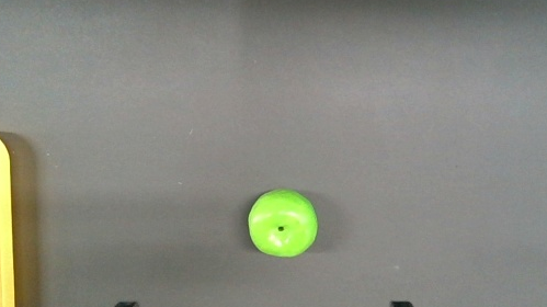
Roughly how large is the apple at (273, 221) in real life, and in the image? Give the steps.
Physical span ≈ 7.7 cm
Edge pixels: (248, 219), (317, 226)
Apparent span = √((317 − 248)² + (226 − 219)²) = 69 px
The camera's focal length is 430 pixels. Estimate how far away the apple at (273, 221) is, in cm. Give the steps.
Distance from the camera = focal length × physical span ÷ apparent span = 430 × 7.7 ÷ 69 = 48.0 cm
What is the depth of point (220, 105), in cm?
51.0
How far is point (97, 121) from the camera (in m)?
0.514
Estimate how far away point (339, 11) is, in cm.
49.3
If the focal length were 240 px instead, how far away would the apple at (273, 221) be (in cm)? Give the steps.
Distance from the camera = focal length × physical span ÷ apparent span = 240 × 7.7 ÷ 69 = 26.8 cm
